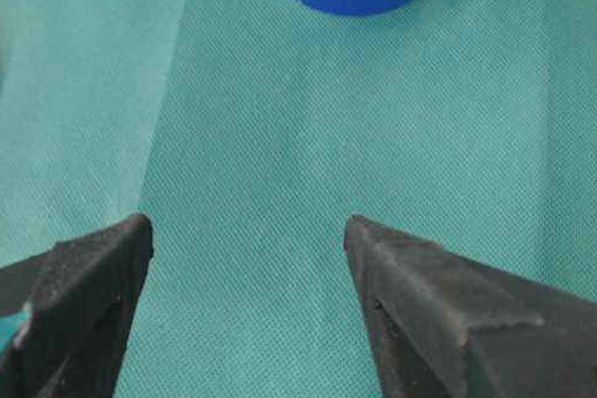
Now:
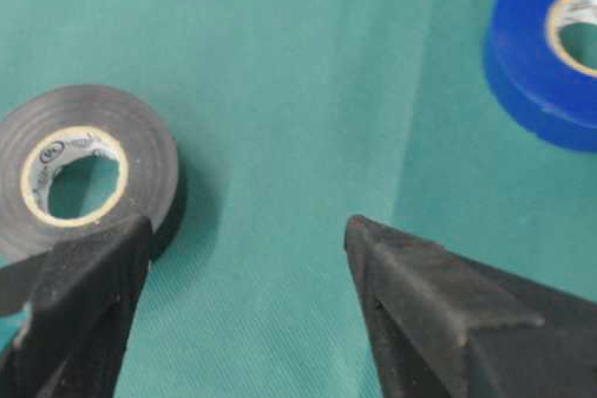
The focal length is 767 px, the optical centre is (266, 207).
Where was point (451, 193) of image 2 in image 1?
[223, 56]
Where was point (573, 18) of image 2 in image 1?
out of view
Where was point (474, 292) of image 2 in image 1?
on the gripper
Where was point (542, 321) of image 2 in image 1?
on the gripper
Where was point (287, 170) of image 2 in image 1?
[67, 42]
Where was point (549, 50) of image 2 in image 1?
out of view
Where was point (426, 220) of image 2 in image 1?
[199, 81]
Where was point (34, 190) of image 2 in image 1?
out of view
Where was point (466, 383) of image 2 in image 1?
on the gripper
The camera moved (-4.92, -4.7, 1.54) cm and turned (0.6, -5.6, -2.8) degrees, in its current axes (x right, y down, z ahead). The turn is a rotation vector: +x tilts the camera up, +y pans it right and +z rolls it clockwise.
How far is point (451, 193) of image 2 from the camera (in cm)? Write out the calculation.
In image 1: (223, 56)
Lens distortion: small
Corrected for the turn = (223, 56) rotated by (-0.6, 5.6, 2.8) degrees = (305, 64)
Parallax in x = 305 - 451 = -146 px
Pixels from centre = 305 - 266 = 39 px
Depth = (focal length * move right - pixels from centre * move ahead) / parallax = (767 * (-4.92) - 39 * 1.54) / (-146) = (-3773.64 - 60.06) / (-146) = -3833.7 / (-146) = 26.3 cm
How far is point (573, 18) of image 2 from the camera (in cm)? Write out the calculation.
In image 1: out of view, so can't triangulate
Depth: about 27.8 cm
